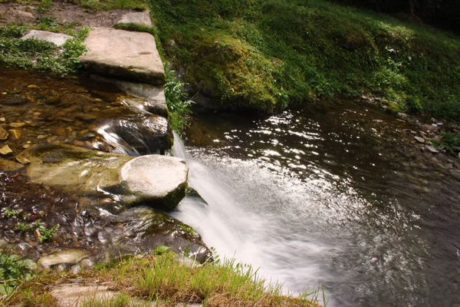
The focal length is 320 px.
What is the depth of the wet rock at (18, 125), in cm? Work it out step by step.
Edge pixels: (9, 125), (25, 124)
True size ≈ 22.3 cm
Apparent size = √((25 - 9)² + (125 - 124)²) = 16 px
Distance from the camera = focal length · true size / apparent size = 320 · 22.3 / 16 = 446.0 cm
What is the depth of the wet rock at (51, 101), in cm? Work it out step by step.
Edge pixels: (44, 101), (61, 100)
True size ≈ 27.7 cm
Apparent size = √((61 - 44)² + (101 - 100)²) = 17 px
Distance from the camera = focal length · true size / apparent size = 320 · 27.7 / 17 = 521.4 cm
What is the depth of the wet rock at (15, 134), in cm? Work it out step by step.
Edge pixels: (9, 134), (21, 134)
True size ≈ 16.1 cm
Apparent size = 21 - 9 = 12 px
Distance from the camera = focal length · true size / apparent size = 320 · 16.1 / 12 = 429.3 cm
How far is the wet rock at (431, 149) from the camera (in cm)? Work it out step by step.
Edge pixels: (424, 145), (439, 152)
True size ≈ 44.5 cm
Apparent size = √((439 - 424)² + (152 - 145)²) = 17 px
Distance from the camera = focal length · true size / apparent size = 320 · 44.5 / 17 = 837.6 cm
